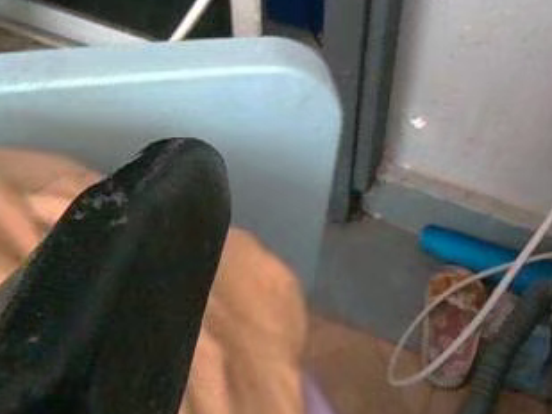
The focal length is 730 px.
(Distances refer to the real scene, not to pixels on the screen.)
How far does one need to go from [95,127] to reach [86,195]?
214 mm

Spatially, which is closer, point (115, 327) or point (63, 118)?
point (115, 327)

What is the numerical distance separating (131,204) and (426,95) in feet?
2.704

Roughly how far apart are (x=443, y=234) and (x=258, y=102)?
717 millimetres

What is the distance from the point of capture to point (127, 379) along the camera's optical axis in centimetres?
7.2

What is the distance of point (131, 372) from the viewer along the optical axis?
0.072m

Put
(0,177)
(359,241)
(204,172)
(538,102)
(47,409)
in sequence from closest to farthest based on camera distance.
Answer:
(47,409) → (204,172) → (0,177) → (538,102) → (359,241)

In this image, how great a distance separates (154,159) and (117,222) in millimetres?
17

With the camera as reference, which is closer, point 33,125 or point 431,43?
point 33,125

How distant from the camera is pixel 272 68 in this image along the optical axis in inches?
11.47

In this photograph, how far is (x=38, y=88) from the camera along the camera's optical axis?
27.5 centimetres

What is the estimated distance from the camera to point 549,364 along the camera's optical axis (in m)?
0.859

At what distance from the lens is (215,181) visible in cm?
10.2

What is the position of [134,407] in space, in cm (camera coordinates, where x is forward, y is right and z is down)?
(7.4, -1.3, 1.9)

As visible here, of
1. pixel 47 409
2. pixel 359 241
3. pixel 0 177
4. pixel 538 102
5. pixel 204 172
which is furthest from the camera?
pixel 359 241

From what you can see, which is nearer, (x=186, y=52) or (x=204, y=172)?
(x=204, y=172)

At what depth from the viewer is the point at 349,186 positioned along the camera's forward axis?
100.6 centimetres

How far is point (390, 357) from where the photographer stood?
3.105ft

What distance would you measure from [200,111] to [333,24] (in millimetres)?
533

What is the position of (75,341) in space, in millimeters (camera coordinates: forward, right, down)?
(65, -16, 11)

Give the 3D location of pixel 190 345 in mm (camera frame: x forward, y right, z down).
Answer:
(94, -10, 17)

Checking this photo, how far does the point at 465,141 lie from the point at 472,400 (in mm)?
311

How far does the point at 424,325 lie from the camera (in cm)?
94.1
